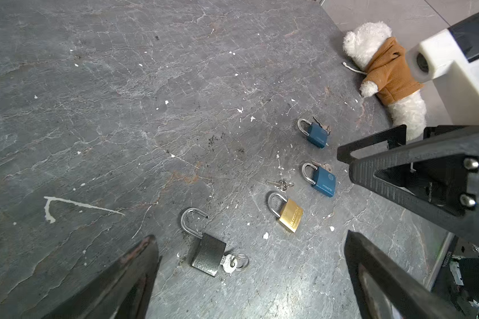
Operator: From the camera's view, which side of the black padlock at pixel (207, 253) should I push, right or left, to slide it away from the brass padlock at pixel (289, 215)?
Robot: Right.
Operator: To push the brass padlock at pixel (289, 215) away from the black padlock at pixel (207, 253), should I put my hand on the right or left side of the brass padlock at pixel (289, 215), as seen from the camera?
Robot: Left.
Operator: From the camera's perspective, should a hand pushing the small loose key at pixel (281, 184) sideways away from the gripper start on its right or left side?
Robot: Left.
